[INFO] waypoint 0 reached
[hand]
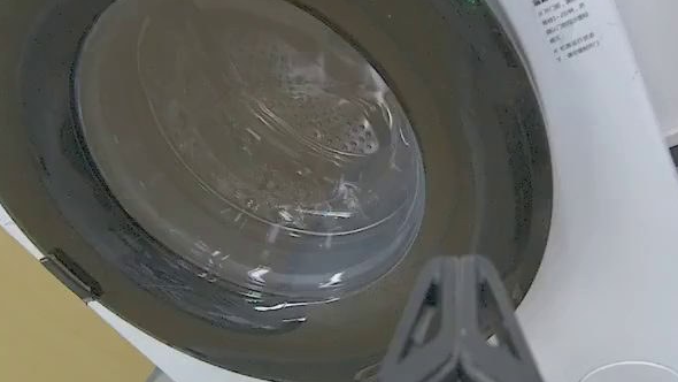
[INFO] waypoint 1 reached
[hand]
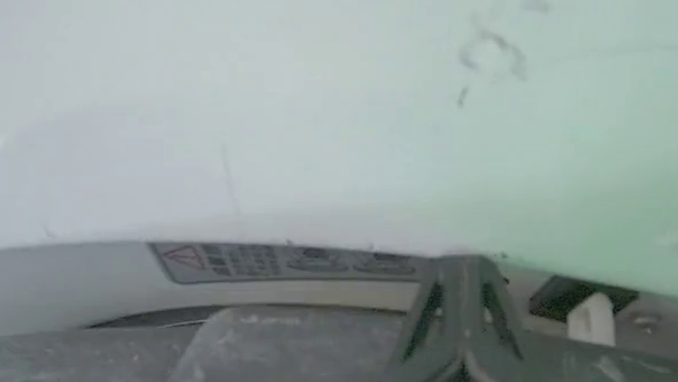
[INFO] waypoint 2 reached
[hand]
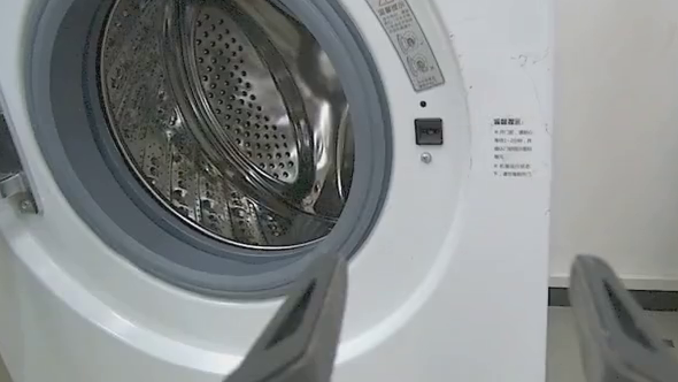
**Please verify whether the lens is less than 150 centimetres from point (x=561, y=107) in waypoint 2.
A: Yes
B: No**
A: Yes

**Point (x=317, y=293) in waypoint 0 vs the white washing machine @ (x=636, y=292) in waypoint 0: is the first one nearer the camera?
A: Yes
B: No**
B: No

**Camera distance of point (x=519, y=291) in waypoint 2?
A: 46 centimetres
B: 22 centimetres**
A: 46 centimetres

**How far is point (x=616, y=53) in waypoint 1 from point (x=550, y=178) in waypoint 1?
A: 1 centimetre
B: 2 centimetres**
B: 2 centimetres

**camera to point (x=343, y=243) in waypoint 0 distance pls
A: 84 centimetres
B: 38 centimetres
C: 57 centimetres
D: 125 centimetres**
C: 57 centimetres

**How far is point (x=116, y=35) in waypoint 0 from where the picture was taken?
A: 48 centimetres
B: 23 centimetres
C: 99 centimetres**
A: 48 centimetres

